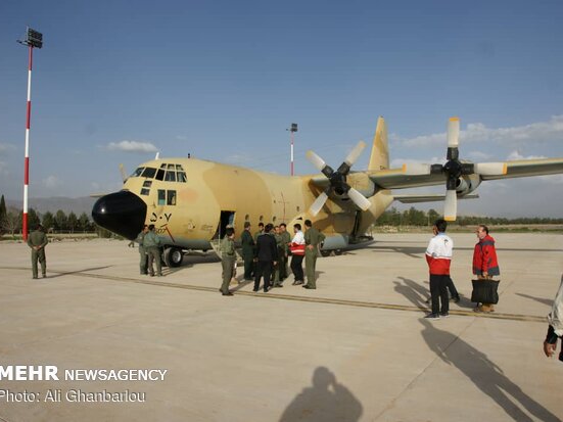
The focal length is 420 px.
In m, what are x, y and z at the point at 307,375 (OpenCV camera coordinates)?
(0.29, 1.85, 4.76)

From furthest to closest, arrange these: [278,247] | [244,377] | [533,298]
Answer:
[278,247], [533,298], [244,377]

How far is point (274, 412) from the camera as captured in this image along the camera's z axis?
385cm

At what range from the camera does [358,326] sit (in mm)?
6973

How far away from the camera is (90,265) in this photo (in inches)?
664

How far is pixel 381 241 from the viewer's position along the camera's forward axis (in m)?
34.8

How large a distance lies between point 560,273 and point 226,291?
36.6 feet

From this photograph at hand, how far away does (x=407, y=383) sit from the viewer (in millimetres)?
4482

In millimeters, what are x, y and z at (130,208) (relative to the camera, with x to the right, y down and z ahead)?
(-4668, -61, 13218)

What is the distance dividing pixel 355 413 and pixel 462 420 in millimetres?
920

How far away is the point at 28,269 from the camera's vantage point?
608 inches

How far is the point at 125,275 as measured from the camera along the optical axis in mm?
13648

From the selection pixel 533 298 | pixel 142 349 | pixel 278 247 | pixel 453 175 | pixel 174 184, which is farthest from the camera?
pixel 453 175

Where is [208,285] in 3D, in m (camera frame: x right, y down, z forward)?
(-1.95, 2.01, 11.47)

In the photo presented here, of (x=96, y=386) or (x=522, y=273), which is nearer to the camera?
(x=96, y=386)

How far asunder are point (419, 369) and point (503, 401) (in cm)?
102

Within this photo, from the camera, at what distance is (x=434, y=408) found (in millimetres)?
3875

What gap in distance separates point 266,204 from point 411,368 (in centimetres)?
1307

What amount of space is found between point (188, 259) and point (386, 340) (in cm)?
1435

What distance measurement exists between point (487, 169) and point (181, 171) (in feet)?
40.7

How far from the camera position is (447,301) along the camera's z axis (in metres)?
7.55

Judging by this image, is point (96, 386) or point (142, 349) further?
point (142, 349)

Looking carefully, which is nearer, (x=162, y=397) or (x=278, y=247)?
(x=162, y=397)
